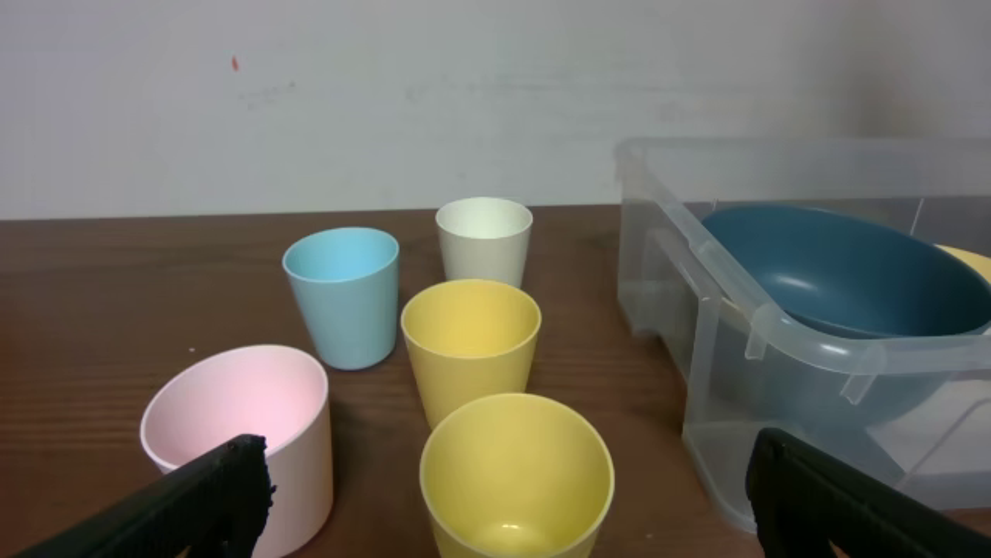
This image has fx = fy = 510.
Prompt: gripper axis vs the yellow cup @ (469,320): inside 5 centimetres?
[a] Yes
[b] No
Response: b

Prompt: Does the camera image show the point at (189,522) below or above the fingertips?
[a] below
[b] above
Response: a

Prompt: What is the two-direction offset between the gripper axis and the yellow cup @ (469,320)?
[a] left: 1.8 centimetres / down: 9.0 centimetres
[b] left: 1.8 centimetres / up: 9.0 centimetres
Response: a

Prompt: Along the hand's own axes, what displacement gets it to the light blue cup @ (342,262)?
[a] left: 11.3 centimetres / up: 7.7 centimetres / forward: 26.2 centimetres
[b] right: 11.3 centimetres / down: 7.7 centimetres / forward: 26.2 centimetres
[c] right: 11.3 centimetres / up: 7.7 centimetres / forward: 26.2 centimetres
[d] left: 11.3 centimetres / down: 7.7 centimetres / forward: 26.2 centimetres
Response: d

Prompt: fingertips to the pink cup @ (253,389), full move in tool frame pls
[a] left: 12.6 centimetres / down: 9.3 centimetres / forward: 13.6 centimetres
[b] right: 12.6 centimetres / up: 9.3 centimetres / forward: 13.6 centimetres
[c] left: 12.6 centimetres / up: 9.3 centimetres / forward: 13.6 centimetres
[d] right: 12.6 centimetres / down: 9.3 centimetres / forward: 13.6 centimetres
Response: a

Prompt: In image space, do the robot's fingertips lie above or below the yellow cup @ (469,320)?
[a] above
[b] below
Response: b

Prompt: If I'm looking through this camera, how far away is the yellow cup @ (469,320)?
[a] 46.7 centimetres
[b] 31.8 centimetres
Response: b

